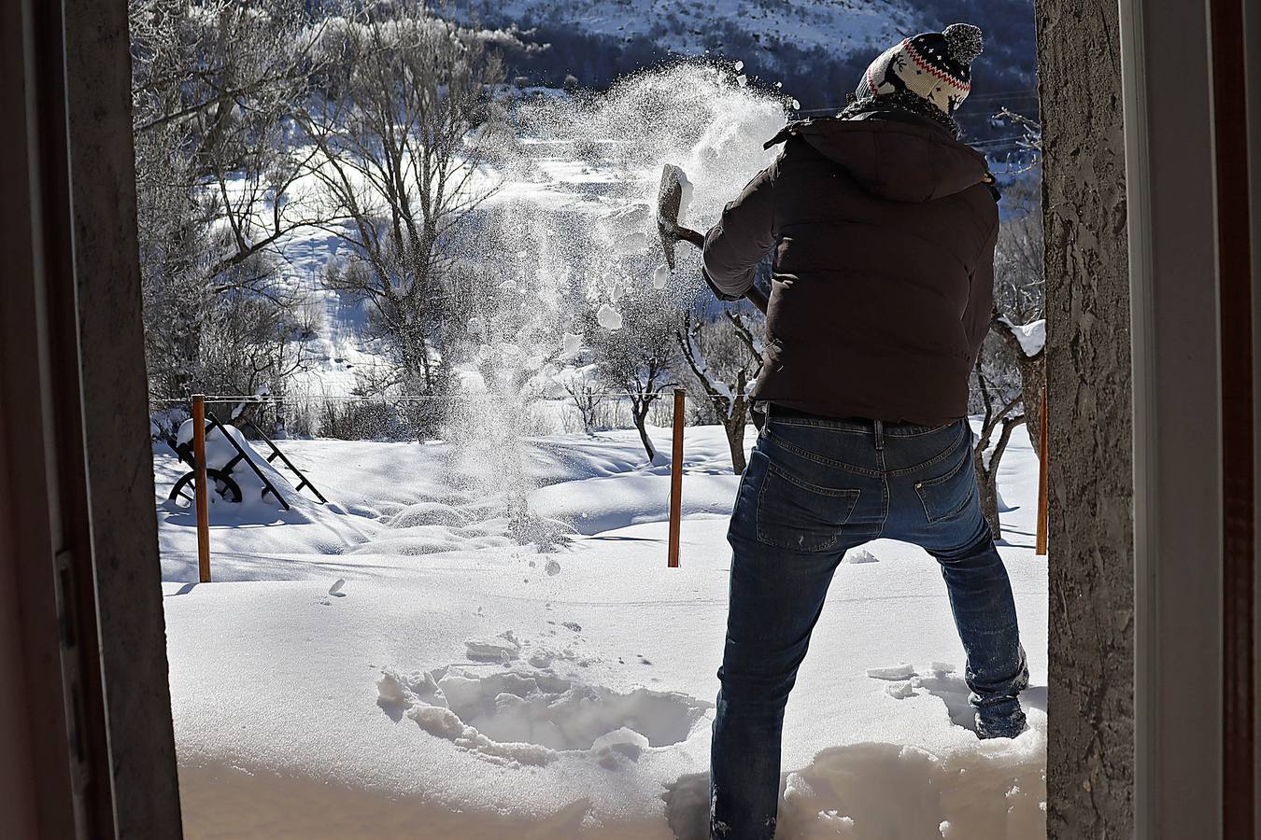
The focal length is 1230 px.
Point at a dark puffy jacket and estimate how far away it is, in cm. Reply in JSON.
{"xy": [867, 266], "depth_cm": 273.5}
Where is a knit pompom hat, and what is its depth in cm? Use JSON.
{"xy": [926, 68], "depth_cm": 281.0}
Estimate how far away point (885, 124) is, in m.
2.717
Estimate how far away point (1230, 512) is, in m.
1.740
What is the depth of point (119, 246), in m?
1.874
